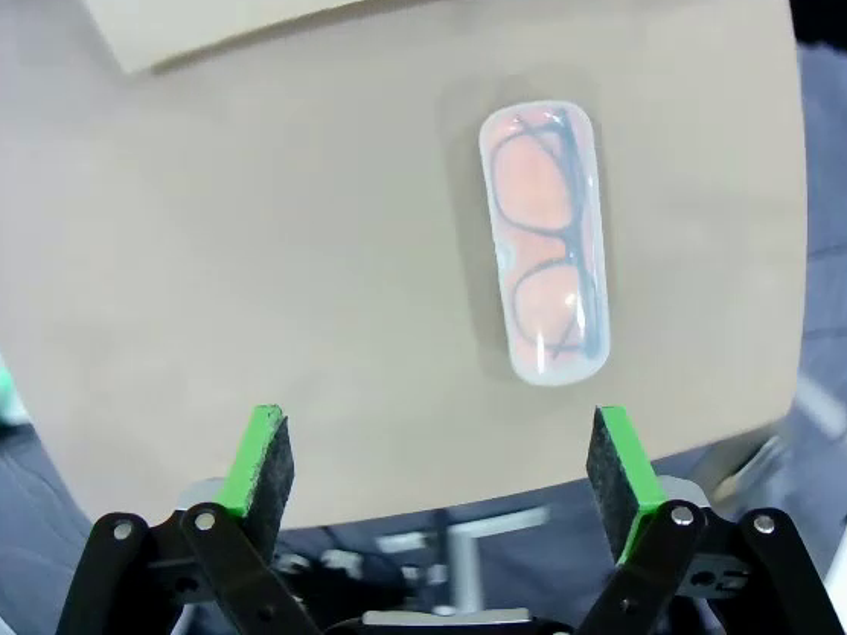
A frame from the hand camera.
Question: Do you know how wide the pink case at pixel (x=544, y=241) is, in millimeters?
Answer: Roughly 65 mm.

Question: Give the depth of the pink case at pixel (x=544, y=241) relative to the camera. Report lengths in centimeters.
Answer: 31.9 cm.

